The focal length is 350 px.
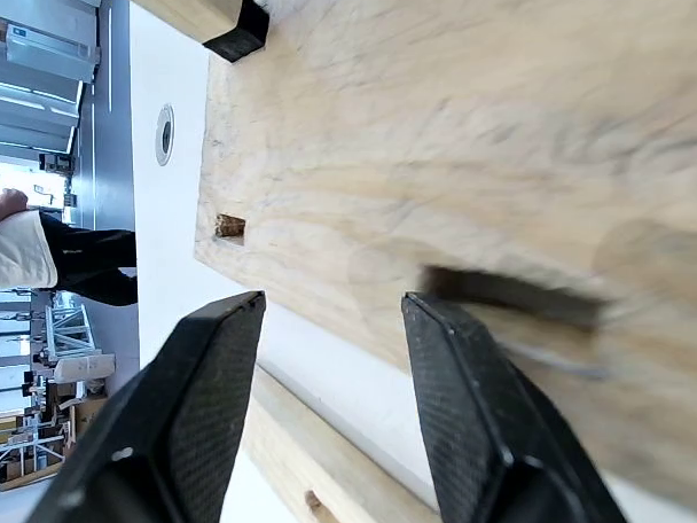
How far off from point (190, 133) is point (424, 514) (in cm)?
30.3

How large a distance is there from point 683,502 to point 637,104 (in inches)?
3.33

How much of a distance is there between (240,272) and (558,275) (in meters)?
0.165

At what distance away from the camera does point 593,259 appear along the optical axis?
0.261ft

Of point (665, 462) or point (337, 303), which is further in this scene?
point (337, 303)

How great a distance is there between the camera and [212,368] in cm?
6.5

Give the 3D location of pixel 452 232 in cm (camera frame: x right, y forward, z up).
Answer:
(3.0, 10.1, 0.8)

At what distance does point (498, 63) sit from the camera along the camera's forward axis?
0.095 meters

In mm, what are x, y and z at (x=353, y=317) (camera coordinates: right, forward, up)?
(2, 136, -22)

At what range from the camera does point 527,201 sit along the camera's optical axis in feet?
0.290

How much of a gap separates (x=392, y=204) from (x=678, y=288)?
0.074 metres

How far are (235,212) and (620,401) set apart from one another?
0.631 ft

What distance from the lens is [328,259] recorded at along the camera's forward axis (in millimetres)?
144

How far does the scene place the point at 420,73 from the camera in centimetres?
11.1

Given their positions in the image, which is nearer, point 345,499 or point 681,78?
point 681,78

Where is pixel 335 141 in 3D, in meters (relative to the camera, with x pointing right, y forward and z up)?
(-0.005, 0.140, 0.047)

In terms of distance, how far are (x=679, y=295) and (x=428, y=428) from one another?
2.28 inches

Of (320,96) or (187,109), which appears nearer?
(320,96)

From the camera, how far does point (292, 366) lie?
170 mm

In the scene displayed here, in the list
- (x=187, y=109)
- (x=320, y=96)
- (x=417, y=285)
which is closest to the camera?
(x=417, y=285)

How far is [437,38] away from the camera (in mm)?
107

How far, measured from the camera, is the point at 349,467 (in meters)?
0.126

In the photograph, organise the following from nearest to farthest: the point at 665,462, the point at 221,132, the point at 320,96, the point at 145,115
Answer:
the point at 665,462, the point at 320,96, the point at 221,132, the point at 145,115
